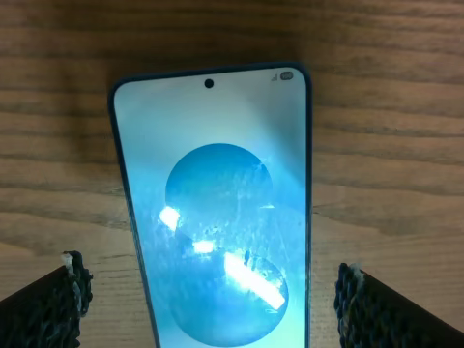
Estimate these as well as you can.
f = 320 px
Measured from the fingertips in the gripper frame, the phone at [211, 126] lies 0cm left, 4cm up and 4cm forward.
